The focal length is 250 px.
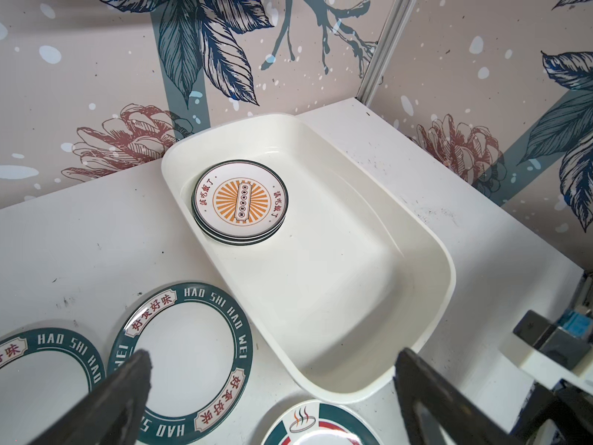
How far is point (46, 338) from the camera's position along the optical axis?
0.292 meters

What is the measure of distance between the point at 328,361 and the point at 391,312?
0.451 feet

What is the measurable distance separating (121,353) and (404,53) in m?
0.936

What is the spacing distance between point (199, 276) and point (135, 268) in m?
0.103

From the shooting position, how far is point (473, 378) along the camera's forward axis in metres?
0.414

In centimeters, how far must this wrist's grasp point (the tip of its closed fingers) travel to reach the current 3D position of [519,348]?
24.9

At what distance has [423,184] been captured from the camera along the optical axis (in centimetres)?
66.5

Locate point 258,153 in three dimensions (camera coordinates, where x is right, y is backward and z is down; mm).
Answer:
(-90, -569, -149)

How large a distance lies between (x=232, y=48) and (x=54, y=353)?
0.561 m

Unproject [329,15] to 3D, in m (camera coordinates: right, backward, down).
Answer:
(0.075, -0.600, -0.463)

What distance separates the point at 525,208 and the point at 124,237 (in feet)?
3.038

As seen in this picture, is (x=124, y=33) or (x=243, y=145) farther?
(x=243, y=145)

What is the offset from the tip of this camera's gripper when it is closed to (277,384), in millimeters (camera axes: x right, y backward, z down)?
(-18, -249, 157)

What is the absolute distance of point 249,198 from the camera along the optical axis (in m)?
0.484

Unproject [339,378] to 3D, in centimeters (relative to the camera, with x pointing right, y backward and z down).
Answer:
(5.6, -35.5, 19.9)

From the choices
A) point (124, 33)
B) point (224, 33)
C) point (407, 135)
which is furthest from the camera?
point (407, 135)

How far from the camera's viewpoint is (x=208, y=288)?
0.378 metres

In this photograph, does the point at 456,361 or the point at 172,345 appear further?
the point at 456,361

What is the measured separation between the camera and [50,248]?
14.32 inches

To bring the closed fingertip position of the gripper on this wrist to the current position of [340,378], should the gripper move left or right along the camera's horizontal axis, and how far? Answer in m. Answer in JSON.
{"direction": "right", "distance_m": 0.069}

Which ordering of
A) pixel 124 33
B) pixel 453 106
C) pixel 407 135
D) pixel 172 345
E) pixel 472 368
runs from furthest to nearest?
pixel 407 135 → pixel 453 106 → pixel 472 368 → pixel 124 33 → pixel 172 345

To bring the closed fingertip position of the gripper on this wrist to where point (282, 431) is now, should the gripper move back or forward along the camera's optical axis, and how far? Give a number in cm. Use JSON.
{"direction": "forward", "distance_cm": 21.5}

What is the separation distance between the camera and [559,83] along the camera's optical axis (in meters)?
0.562

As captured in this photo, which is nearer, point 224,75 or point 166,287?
point 166,287

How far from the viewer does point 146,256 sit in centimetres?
39.4

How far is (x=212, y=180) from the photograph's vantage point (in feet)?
1.585

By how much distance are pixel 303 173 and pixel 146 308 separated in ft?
1.299
